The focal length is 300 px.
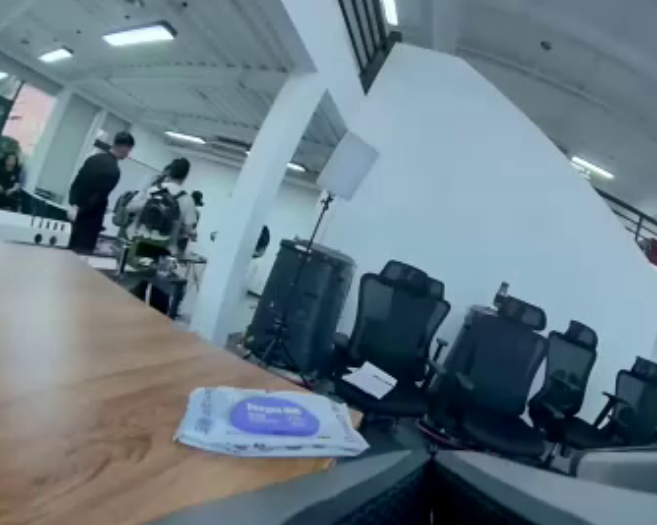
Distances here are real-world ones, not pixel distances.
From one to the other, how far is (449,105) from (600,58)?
3.327 metres

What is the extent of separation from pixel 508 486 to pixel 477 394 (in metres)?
1.903

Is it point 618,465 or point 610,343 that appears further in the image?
point 610,343

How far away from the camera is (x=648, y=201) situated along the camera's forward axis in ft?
13.832

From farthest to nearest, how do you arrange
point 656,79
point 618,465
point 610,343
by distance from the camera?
1. point 656,79
2. point 610,343
3. point 618,465

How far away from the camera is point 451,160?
107.93 inches

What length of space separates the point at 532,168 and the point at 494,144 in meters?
0.460

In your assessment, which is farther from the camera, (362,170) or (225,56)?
(225,56)

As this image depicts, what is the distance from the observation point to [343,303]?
2495mm

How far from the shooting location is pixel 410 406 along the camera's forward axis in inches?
53.41

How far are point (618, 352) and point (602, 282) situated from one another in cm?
78.1

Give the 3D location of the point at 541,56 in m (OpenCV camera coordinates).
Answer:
(3.407, -3.899, 3.902)

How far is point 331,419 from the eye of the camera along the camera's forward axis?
0.387 metres

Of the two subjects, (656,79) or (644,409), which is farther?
(656,79)

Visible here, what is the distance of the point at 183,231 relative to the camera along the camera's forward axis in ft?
9.655

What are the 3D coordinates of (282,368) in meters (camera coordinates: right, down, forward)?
(-0.377, 0.795, 2.249)

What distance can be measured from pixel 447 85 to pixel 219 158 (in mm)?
4544

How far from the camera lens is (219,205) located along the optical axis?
19.077 feet

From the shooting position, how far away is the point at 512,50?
4.243m

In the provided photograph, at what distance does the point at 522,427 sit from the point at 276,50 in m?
3.709

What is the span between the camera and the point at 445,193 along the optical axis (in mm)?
2695

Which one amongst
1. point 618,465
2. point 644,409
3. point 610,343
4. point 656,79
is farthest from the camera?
point 656,79

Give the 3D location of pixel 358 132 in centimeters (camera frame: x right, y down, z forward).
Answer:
(26.8, -137.4, 309.4)
